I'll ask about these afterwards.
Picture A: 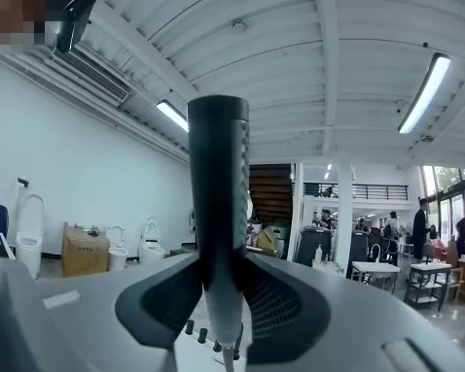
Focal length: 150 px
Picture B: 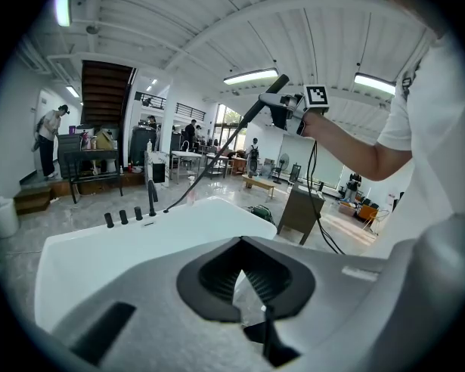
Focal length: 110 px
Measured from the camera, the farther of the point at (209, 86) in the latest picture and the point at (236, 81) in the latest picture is the point at (209, 86) in the latest picture.
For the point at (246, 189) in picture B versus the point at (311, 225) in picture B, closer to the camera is the point at (311, 225) in picture B.
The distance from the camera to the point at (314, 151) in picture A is 2.73 meters.
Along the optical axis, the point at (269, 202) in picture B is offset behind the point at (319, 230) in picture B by 1.02 meters.
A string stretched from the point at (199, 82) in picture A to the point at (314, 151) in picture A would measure 2.43 meters.
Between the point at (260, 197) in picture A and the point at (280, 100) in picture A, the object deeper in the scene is the point at (260, 197) in picture A.
